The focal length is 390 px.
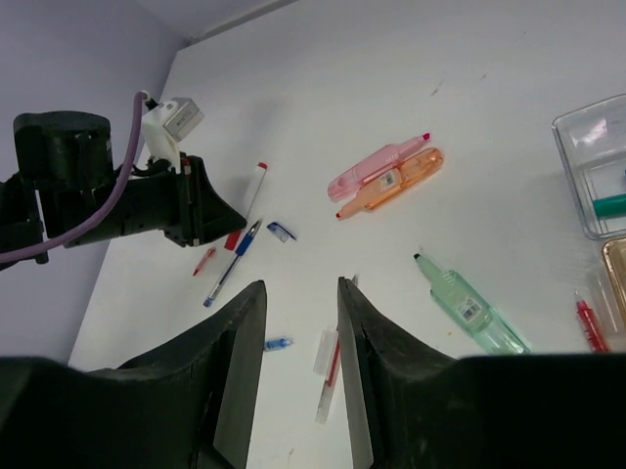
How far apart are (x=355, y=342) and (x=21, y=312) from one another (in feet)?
2.766

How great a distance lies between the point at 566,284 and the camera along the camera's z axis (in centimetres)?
25.7

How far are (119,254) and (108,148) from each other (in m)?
0.443

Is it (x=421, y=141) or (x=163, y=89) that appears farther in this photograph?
(x=163, y=89)

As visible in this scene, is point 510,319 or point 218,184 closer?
point 510,319

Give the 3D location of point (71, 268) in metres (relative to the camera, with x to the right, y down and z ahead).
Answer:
(-0.484, 0.061, 0.763)

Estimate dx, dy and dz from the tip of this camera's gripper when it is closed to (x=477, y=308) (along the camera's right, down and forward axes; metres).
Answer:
(0.123, 0.032, 0.129)

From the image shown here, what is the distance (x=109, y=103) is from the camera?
0.770 meters

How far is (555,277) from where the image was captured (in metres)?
0.262

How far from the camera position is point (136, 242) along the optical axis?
27.29 inches

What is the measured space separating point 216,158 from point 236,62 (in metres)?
0.181

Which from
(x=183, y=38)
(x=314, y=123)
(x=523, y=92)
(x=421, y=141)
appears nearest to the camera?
(x=523, y=92)

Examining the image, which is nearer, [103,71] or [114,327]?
[114,327]

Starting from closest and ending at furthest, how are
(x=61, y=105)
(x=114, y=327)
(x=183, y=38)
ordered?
(x=114, y=327) → (x=61, y=105) → (x=183, y=38)

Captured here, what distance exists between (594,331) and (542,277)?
0.046 meters

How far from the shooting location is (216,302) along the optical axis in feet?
1.624

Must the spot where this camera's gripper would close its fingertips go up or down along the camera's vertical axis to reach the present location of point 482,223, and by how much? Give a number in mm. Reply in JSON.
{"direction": "up", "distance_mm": 30}

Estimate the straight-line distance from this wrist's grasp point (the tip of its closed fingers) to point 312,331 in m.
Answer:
0.244

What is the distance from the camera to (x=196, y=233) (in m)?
0.428

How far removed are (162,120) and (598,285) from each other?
381 millimetres

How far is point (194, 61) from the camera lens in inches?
29.87

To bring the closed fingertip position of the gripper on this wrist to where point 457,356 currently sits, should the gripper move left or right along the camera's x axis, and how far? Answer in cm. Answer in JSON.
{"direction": "right", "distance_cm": 11.2}

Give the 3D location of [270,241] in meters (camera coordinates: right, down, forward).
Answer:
(-0.053, 0.005, 0.460)

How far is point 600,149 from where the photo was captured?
0.266 metres

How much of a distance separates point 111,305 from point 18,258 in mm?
410

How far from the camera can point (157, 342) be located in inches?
21.90

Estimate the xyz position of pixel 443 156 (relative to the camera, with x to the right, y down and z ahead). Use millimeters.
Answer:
(115, -72, 344)
